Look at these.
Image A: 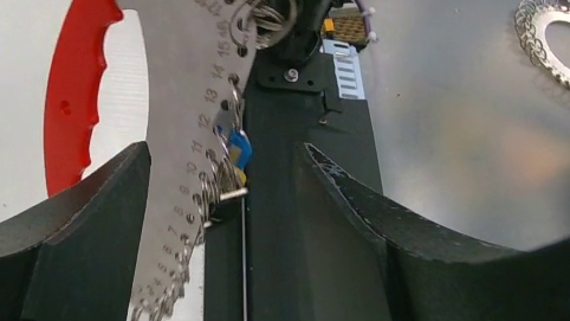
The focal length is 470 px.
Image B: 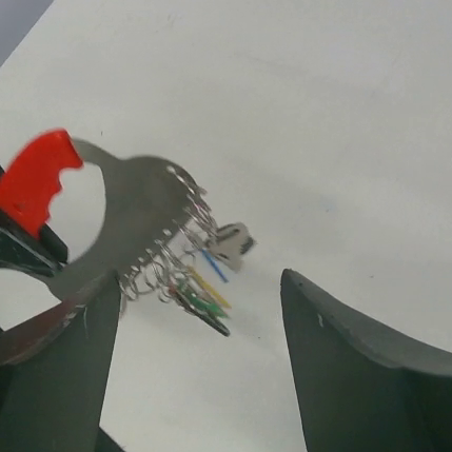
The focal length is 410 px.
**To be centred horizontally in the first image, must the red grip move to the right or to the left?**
Right.

